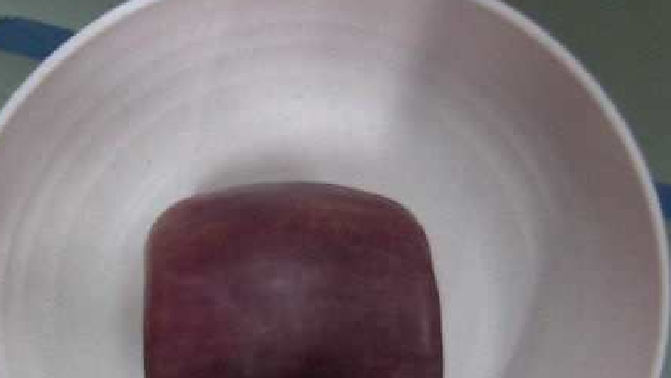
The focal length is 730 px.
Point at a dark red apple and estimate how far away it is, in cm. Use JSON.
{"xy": [295, 315], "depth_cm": 13.4}
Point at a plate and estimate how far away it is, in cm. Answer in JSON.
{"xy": [377, 75], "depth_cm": 19.2}
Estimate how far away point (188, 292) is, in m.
0.14
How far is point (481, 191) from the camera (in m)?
0.20
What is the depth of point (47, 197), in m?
0.19
